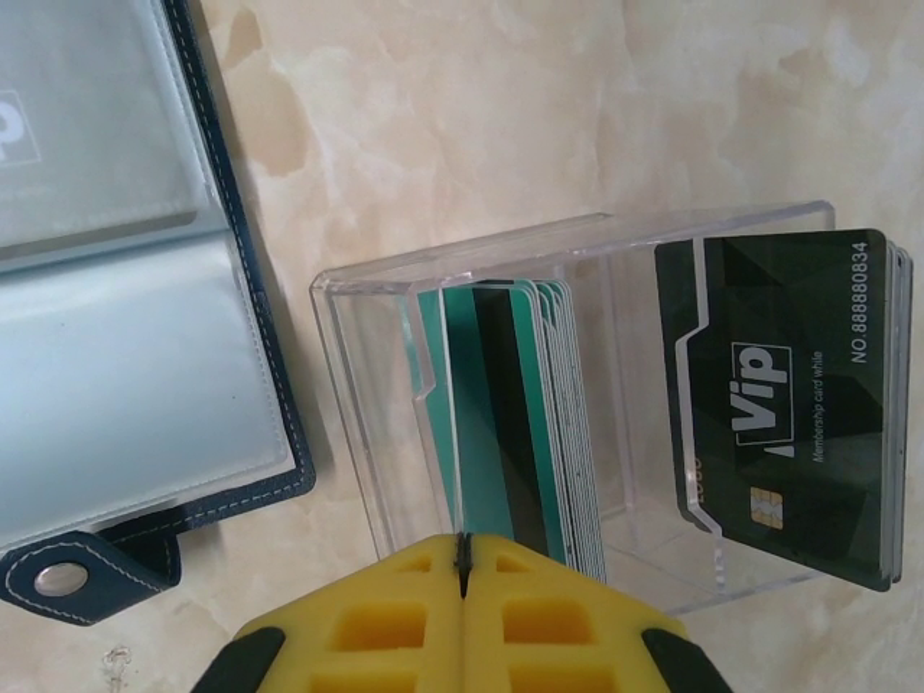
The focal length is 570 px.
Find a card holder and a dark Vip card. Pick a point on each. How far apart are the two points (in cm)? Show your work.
Card holder: at (149, 425), depth: about 13.7 cm
Dark Vip card: at (774, 318), depth: about 13.7 cm
Gap in the image plane: about 15.4 cm
Depth gap = 13.7 - 13.7 = 0.0 cm
Straight-line distance = sqrt(gap in the image plane^2 + depth gap^2) = sqrt(15.4^2 + 0.0^2) = 15.4 cm
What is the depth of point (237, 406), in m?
0.14
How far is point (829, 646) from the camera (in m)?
0.27
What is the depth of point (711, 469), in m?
0.16
